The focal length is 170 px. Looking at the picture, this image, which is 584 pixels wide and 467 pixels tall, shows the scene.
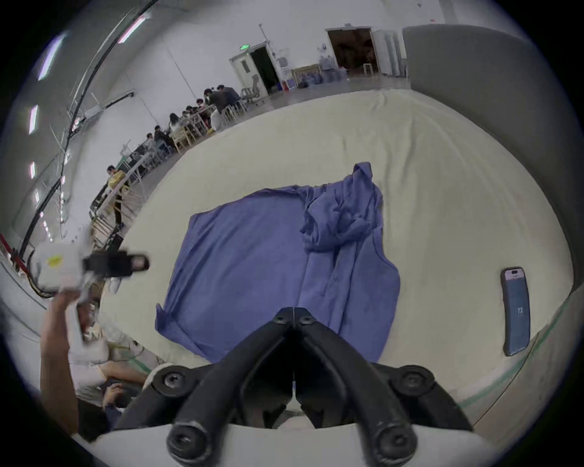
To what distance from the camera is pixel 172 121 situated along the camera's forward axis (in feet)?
11.48

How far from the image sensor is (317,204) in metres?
0.32

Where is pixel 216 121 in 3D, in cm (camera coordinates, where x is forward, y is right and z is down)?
(369.7, -202.1, -298.8)

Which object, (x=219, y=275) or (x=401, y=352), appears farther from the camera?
(x=219, y=275)

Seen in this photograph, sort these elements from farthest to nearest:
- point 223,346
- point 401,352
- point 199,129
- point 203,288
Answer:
point 199,129 → point 203,288 → point 223,346 → point 401,352

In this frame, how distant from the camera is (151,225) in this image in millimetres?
623

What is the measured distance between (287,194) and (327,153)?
0.613ft

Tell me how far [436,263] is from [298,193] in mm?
307

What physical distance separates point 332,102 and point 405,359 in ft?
3.72

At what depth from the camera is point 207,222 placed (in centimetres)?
45.0

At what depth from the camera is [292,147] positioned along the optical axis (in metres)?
0.55

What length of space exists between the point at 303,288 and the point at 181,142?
601.6 cm

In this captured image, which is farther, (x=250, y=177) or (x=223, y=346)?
(x=250, y=177)

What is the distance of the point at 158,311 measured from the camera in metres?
0.29

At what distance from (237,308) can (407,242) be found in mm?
308

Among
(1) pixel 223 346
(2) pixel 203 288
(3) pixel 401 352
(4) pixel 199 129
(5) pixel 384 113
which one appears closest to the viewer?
(3) pixel 401 352

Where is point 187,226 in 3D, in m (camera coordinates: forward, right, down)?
(0.482, -0.328, -0.021)

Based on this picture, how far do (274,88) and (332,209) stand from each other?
7.39 metres

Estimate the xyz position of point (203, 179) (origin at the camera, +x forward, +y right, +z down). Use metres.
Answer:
(0.655, -0.379, -0.230)

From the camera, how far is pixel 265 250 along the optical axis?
0.33 metres

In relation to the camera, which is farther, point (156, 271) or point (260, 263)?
point (156, 271)

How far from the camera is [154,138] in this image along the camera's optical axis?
3854 mm

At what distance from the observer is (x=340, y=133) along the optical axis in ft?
1.70
